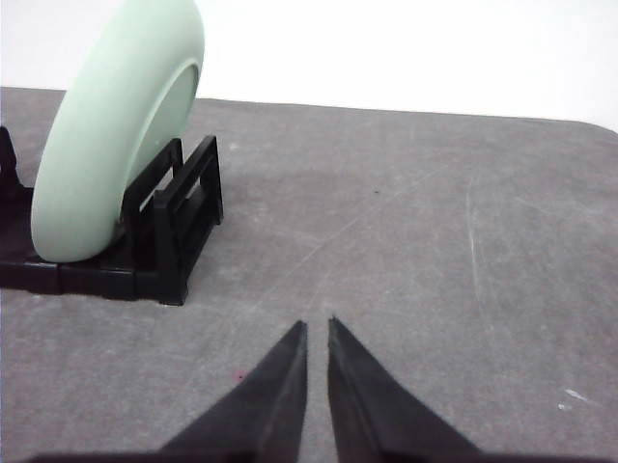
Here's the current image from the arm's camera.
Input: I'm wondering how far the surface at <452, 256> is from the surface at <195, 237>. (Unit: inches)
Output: 8.2 inches
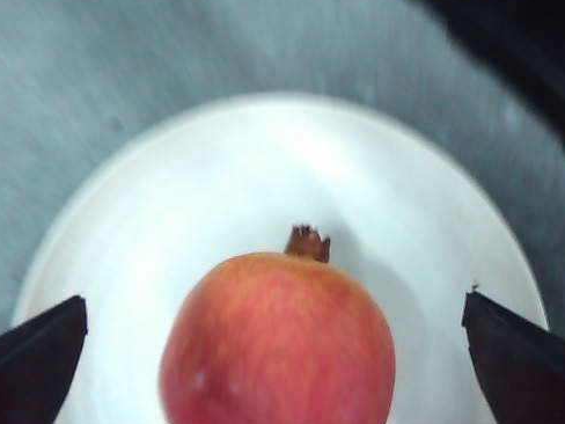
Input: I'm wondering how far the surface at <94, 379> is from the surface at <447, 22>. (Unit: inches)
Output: 8.8 inches
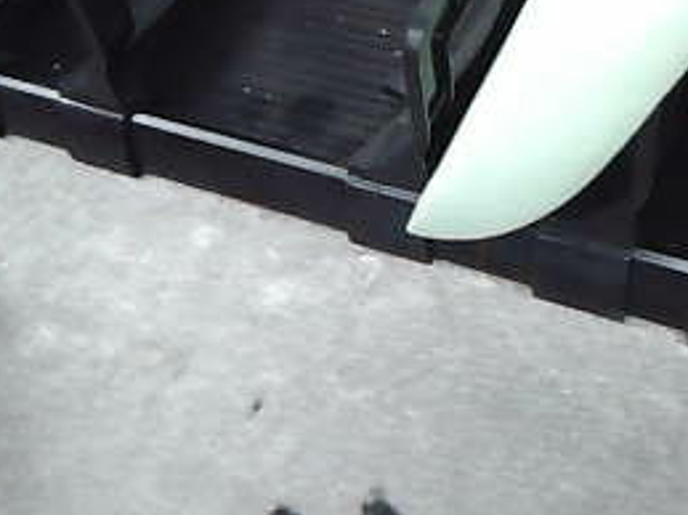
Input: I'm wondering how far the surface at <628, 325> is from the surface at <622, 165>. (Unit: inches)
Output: 2.0 inches
